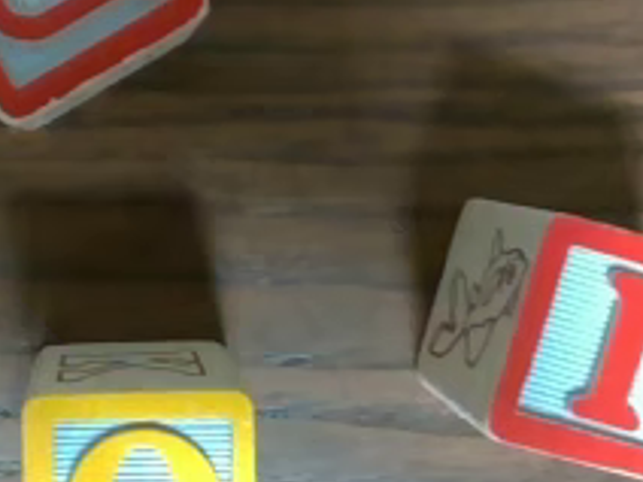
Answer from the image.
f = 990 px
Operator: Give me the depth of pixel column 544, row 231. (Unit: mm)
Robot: 132
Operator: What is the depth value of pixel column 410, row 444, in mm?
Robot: 162
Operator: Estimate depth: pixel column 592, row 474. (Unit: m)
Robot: 0.168
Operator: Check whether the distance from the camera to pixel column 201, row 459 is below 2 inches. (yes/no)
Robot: No
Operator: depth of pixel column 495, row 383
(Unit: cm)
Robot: 13.3
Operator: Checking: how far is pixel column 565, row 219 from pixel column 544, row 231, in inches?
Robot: 0.1
